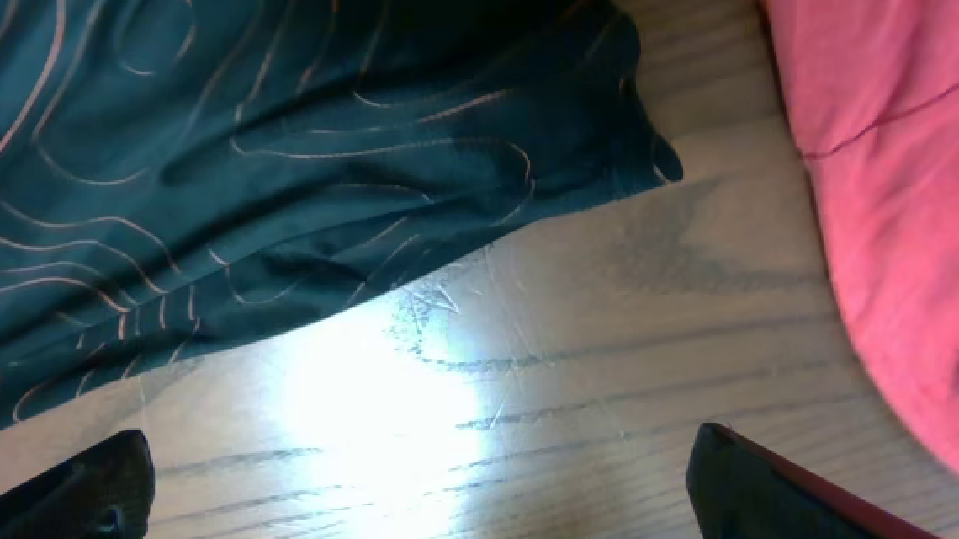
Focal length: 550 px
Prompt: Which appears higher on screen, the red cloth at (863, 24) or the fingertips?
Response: The red cloth at (863, 24)

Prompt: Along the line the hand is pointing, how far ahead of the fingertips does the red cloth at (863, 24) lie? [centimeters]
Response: 10.1 centimeters

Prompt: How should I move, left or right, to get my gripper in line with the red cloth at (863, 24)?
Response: Right

